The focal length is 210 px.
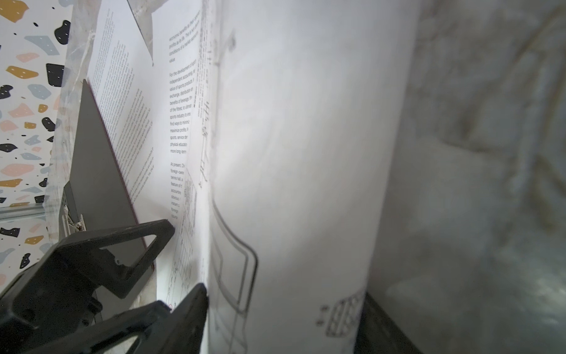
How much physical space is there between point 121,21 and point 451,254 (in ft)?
1.13

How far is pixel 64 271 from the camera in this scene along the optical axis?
0.16 meters

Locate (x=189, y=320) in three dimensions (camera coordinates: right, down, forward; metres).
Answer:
(-0.034, 0.048, 0.074)

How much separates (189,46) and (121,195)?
0.652 ft

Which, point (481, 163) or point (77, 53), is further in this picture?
point (77, 53)

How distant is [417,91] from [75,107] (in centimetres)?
52.5

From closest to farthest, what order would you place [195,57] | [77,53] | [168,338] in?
[168,338] < [195,57] < [77,53]

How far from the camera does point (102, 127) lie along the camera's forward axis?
27.9 centimetres

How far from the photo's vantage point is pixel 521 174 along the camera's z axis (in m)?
0.07

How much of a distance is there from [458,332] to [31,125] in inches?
32.18

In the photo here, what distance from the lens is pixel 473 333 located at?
7.4 centimetres

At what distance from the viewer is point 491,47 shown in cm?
6.7

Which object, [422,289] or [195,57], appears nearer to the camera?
[422,289]

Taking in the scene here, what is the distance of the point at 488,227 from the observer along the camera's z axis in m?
0.07

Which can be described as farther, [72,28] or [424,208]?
[72,28]

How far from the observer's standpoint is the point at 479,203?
0.07m

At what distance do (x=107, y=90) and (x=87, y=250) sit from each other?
0.21 metres

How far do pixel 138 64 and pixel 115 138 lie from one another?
102 millimetres

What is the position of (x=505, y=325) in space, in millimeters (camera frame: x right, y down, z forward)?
(72, 45, 69)

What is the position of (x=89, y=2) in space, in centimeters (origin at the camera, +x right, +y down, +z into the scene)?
(-28.2, -23.8, 29.1)

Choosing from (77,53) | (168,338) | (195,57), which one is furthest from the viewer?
(77,53)

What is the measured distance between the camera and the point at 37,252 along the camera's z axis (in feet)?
2.16

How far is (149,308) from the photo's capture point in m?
0.11
